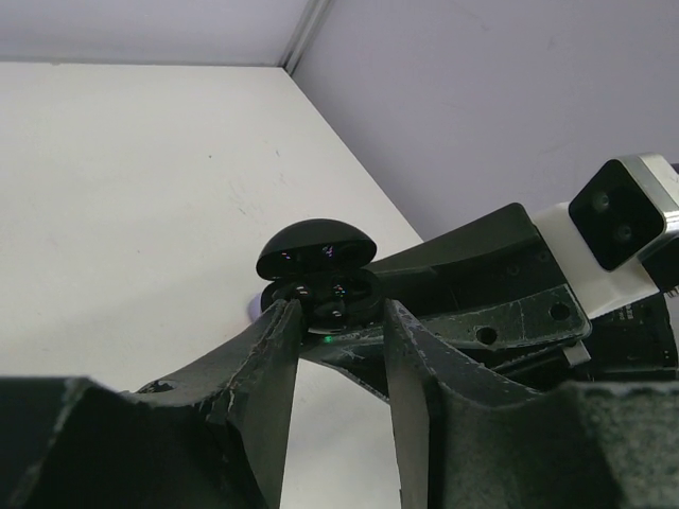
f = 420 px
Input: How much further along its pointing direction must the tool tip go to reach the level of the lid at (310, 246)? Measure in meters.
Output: Close to 0.023 m.
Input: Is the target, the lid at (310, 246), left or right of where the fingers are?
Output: Left, I think.
